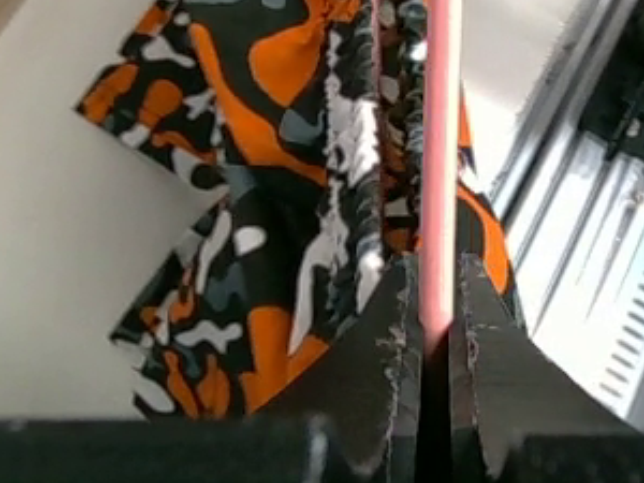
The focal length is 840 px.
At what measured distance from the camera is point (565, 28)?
2.040ft

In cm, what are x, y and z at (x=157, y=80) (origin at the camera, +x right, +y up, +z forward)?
(-9.8, 9.8, 51.5)

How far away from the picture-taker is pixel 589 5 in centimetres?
63.1

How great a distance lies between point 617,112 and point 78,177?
0.38 m

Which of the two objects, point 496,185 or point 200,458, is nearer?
point 200,458

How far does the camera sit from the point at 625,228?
580 millimetres

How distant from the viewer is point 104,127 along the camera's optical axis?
1.772 ft

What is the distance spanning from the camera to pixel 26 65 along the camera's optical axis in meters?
0.55

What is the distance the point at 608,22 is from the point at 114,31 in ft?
1.21

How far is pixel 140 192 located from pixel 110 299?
0.07 m

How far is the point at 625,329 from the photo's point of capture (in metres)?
0.56

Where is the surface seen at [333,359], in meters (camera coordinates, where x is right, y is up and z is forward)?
(0.002, -0.013, 0.098)

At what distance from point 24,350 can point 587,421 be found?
18.55 inches

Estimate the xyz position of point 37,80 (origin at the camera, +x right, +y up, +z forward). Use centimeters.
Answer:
(-17.8, 10.3, 54.8)

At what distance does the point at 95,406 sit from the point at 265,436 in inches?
19.33

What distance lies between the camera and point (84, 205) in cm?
53.2

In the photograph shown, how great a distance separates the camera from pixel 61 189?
533mm

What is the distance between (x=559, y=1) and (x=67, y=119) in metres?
0.37

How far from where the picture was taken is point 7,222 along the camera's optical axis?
0.52 meters
